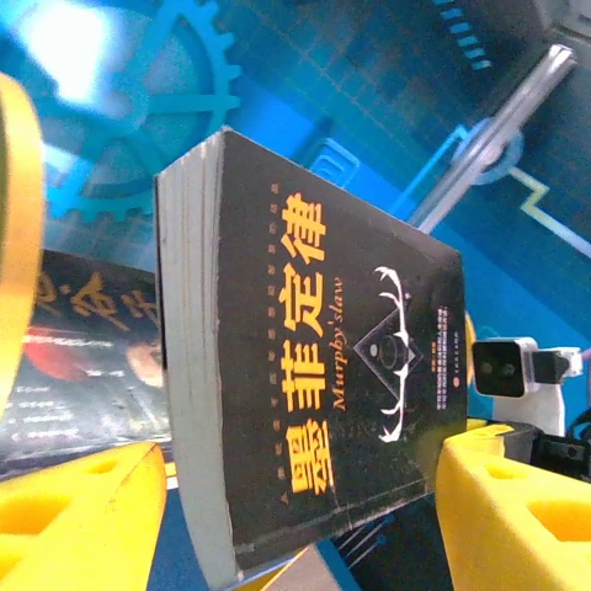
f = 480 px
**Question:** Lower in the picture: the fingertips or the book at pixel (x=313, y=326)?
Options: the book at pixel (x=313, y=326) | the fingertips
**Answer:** the fingertips

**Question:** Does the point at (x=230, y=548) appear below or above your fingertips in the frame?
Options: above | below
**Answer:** below

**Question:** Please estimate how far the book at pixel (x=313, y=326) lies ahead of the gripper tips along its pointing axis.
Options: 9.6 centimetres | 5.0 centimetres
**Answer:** 9.6 centimetres

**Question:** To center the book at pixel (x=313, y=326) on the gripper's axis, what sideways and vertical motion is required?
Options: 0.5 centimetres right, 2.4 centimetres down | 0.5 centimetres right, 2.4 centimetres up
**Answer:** 0.5 centimetres right, 2.4 centimetres down

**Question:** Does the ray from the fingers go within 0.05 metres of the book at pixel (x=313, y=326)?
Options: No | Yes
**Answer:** Yes

